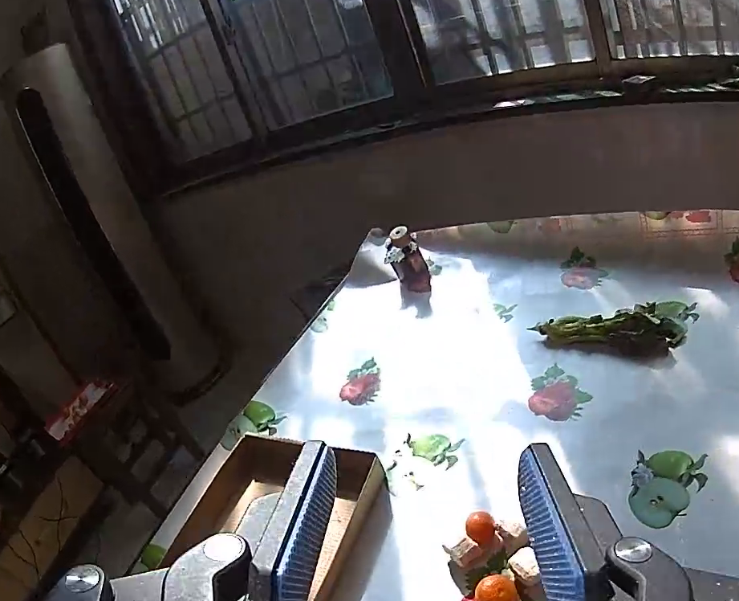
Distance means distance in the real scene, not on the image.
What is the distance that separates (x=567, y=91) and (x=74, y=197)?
1.831 meters

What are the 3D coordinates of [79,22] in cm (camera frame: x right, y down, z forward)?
(-134.0, -124.8, 167.8)

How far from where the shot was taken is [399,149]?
1493 millimetres

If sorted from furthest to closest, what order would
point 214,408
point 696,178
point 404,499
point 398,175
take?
point 214,408 → point 398,175 → point 696,178 → point 404,499

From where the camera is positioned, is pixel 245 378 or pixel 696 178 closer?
pixel 696 178

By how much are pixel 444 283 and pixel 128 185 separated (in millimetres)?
1702

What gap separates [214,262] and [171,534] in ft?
5.849

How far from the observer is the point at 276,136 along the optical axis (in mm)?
1805

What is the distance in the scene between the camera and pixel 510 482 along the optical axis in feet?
1.516

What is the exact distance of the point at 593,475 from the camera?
16.84 inches

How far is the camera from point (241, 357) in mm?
2374

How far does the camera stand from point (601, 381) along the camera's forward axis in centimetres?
52.3

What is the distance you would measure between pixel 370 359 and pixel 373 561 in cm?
32.9

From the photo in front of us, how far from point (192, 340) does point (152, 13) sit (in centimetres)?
148.9

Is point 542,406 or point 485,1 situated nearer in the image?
point 542,406

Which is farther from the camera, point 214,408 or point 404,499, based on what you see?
point 214,408

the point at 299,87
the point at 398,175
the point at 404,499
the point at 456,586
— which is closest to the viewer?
the point at 456,586

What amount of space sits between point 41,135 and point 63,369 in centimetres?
99.2

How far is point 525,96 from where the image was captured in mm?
1290

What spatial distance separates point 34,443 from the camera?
160.5 centimetres

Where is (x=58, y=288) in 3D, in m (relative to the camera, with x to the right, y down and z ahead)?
(-1.360, -0.067, 1.836)

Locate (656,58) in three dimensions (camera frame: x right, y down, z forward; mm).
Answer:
(773, -692, 1080)

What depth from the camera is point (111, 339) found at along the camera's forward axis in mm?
2035
